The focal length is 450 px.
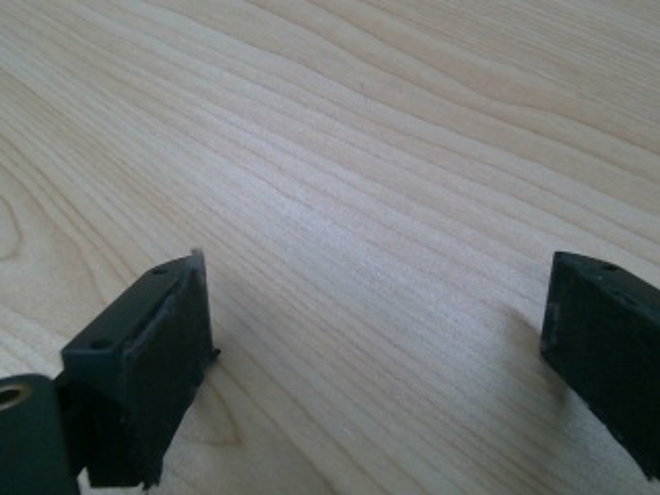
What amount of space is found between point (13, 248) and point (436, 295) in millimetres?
108

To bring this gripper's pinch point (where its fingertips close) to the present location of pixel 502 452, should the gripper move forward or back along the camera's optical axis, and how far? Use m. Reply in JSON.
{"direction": "back", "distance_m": 0.022}

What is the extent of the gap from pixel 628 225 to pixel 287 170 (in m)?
0.093

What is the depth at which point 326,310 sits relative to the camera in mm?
106

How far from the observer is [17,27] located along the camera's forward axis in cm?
16.0

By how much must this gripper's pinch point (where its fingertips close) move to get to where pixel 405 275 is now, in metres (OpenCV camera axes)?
(0.008, -0.002, -0.002)

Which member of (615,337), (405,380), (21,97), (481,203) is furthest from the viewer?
(21,97)

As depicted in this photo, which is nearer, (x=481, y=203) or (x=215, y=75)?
(x=481, y=203)

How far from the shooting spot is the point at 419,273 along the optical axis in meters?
0.111

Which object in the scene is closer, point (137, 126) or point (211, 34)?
point (137, 126)

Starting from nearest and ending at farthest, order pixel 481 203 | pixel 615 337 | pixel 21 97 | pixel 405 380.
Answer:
pixel 615 337 → pixel 405 380 → pixel 481 203 → pixel 21 97

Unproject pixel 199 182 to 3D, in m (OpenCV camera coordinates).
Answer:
(-0.036, -0.018, 0.125)

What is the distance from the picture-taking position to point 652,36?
0.509ft

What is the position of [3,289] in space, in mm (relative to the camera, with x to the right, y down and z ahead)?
(-80, 10, 110)

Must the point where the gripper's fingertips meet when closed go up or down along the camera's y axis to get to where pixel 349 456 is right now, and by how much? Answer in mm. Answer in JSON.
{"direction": "down", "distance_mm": 34}

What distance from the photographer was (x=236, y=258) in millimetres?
113

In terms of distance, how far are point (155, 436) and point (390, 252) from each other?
0.068m

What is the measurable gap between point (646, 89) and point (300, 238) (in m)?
0.123

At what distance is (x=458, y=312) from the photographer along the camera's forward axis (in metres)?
0.105

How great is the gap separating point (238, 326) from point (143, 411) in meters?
0.043

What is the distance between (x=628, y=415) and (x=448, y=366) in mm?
38

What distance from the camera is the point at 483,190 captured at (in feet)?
0.402

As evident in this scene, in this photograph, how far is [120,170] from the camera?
0.128 metres

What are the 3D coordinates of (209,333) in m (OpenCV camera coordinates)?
(-0.026, 0.019, 0.097)

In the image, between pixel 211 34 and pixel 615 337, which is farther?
pixel 211 34

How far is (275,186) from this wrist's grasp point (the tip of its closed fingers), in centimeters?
3.8

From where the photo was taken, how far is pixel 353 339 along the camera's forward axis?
0.102m
